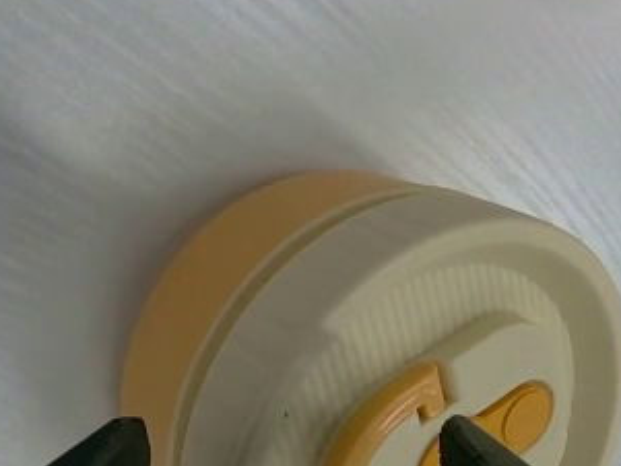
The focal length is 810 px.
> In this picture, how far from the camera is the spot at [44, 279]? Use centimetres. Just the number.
18.2
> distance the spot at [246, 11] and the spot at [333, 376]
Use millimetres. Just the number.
90
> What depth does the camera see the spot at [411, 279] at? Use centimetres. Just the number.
16.0
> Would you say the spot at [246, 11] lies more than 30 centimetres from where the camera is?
nope
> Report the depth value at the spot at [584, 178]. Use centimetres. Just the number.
27.5
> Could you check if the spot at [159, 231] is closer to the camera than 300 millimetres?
yep
